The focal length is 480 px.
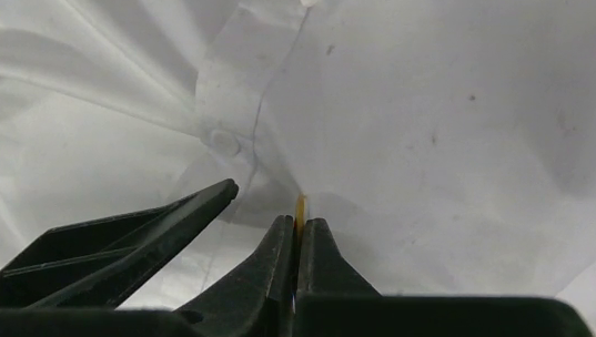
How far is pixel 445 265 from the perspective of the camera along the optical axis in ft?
0.730

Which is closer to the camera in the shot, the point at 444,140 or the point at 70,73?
the point at 444,140

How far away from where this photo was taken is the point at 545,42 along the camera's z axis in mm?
173

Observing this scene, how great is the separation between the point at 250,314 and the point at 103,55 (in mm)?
220

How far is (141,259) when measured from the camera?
0.149 metres

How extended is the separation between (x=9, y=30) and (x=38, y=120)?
2.13 inches

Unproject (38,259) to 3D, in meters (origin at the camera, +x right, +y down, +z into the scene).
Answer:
(-0.096, 0.034, 0.182)

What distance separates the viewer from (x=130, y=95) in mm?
258

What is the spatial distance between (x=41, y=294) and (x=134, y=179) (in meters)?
0.125

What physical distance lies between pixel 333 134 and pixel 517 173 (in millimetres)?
78

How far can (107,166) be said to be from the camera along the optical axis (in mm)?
290

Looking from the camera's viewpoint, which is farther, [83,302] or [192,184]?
[192,184]

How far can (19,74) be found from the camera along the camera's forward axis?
0.916 ft

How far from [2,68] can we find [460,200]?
0.260m

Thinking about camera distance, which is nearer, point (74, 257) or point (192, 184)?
point (74, 257)

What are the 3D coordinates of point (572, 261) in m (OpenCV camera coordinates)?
(0.120, 0.041, 0.204)

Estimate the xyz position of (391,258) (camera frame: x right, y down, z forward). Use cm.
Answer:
(4.4, 4.2, 22.3)

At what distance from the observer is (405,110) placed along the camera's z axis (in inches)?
7.65

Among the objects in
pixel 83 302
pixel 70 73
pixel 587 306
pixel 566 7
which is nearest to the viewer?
pixel 83 302

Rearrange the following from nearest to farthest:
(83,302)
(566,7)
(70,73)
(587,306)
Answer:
(83,302), (566,7), (587,306), (70,73)

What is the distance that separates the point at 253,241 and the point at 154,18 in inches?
4.83

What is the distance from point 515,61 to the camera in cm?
17.9

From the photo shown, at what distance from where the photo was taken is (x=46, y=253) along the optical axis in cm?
18.3
